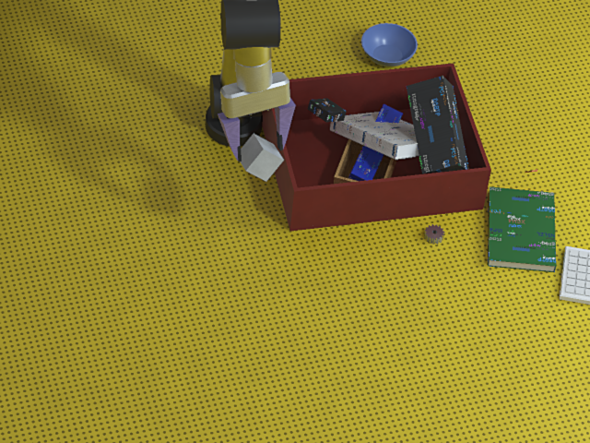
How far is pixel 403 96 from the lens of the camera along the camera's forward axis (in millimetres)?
4323

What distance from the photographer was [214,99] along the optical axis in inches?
164.23

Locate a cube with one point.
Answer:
(260, 157)

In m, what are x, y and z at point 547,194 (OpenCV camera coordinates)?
(0.512, -0.055, 4.204)

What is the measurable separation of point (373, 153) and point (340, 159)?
0.091 m

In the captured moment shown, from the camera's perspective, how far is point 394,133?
416.1cm

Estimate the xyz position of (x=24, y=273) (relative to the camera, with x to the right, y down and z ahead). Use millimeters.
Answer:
(-523, 101, 4002)

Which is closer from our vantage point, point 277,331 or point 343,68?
point 277,331

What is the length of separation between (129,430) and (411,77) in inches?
39.54

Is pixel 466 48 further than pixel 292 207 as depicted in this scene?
Yes

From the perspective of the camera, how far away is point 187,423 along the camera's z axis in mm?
3801

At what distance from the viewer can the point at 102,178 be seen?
13.698ft

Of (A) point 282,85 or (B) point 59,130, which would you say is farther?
(B) point 59,130

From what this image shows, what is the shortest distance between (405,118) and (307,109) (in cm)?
21.1

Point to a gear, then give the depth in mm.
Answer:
[434,234], 4119 mm

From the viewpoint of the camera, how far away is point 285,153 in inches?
161.06

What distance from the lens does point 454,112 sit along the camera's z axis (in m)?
4.146

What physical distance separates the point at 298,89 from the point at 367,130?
7.27 inches

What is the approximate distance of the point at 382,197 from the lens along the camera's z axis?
4.098 m
